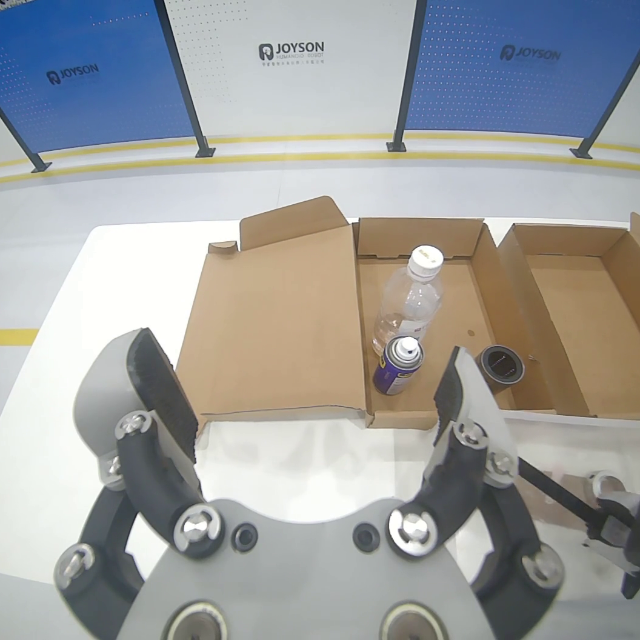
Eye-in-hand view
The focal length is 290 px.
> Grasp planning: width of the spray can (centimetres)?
3.9 centimetres
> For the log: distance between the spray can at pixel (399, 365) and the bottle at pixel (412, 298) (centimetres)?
7.3 centimetres
